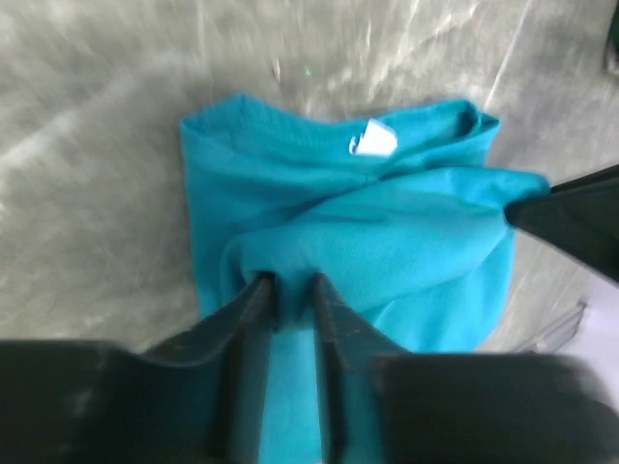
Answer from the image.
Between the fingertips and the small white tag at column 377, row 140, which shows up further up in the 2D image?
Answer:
The small white tag at column 377, row 140.
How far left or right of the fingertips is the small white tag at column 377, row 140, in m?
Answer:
Right by 0.042 meters.
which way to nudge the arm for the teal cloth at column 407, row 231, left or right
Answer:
Right.
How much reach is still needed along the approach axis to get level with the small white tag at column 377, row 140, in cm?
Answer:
~8.7 centimeters.
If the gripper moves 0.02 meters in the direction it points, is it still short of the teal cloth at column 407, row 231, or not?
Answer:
Yes.
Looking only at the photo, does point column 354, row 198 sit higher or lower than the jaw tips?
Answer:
Higher.
